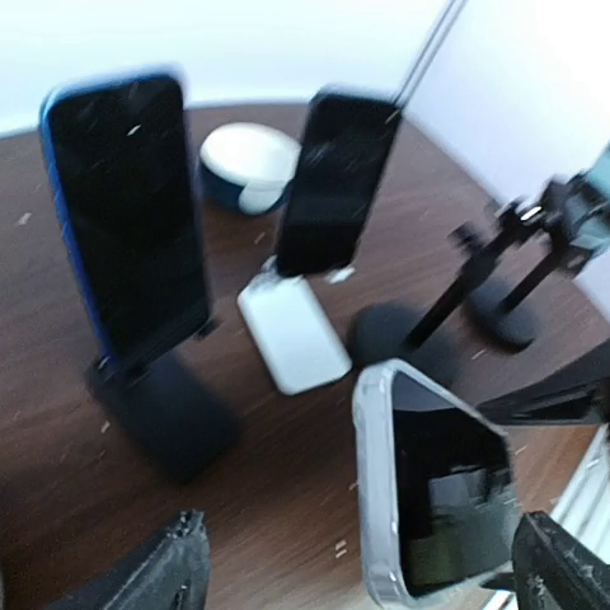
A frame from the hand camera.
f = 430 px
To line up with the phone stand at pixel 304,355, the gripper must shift left.
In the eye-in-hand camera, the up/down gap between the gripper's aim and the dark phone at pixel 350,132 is 8.9 cm up.
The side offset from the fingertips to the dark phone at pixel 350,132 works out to 0.8 cm left.
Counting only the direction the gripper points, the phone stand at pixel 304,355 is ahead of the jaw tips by 26.2 cm.
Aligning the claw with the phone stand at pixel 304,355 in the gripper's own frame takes 5.0 cm left and 9.6 cm down.
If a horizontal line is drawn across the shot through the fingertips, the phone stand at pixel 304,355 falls above it.
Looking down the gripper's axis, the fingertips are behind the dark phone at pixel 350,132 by 21.7 cm.
